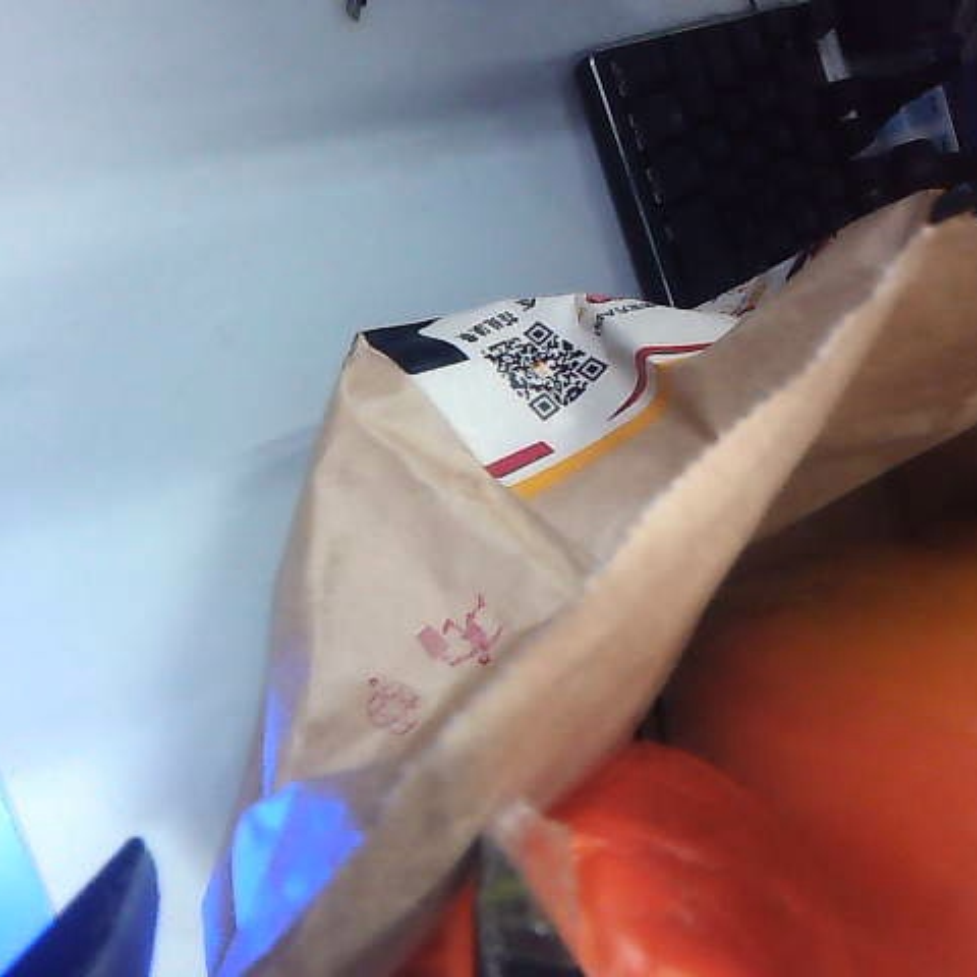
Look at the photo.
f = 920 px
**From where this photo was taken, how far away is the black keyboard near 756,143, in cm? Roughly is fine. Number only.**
41

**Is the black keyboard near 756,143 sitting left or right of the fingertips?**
right

